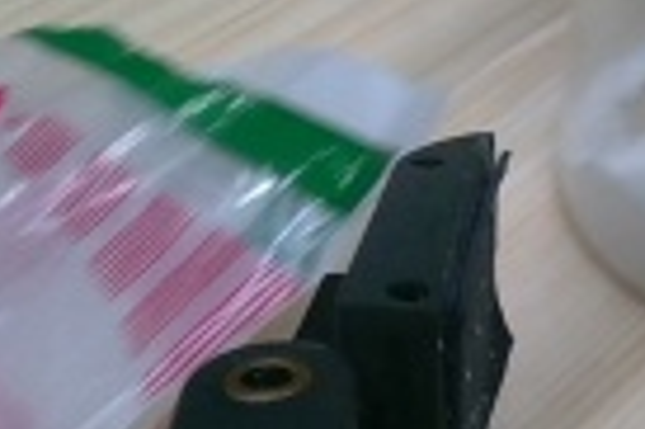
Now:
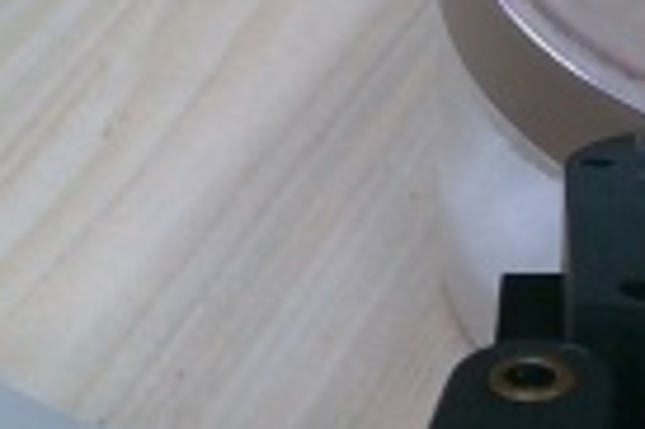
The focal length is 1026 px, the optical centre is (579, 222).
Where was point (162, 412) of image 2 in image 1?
hidden
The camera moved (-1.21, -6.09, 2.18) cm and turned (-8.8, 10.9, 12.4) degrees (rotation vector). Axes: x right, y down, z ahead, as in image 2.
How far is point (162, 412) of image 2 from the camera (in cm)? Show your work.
In image 1: hidden, so can't triangulate
Depth by eye ~ 17.5 cm
